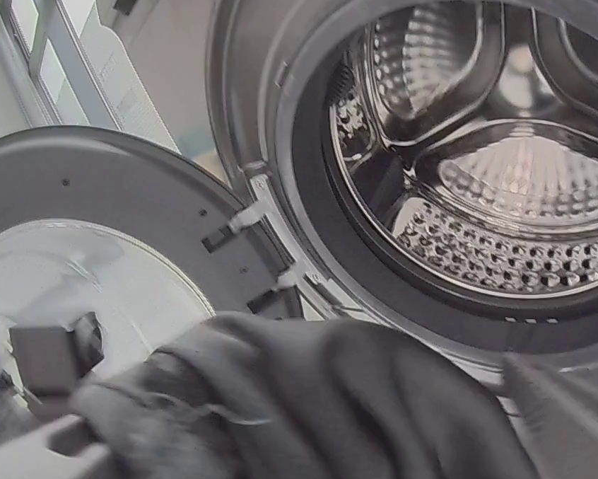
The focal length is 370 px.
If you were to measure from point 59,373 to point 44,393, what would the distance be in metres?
0.015

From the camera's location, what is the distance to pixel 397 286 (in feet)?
1.201

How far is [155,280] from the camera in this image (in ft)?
1.114

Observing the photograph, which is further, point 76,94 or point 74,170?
point 76,94

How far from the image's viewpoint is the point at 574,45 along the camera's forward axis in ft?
0.980

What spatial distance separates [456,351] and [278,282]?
0.586ft

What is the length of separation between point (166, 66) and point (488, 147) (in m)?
0.425

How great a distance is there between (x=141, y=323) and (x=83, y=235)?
0.097 meters

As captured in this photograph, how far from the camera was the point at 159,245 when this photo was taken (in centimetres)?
33.0

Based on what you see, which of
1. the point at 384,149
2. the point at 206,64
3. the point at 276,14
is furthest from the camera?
the point at 384,149

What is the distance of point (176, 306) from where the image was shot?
0.350 metres

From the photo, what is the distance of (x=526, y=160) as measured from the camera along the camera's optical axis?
0.436 m

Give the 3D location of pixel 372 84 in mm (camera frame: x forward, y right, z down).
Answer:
(519, 109, -235)

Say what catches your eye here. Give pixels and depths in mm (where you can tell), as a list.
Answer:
- garment [339, 460]
- steel drum [516, 165]: 451 mm

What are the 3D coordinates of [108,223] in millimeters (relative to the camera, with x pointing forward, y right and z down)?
(317, -171, -10)

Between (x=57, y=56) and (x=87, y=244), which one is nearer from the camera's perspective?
(x=87, y=244)

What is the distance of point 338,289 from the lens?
1.257ft

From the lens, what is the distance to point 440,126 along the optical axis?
0.489 m
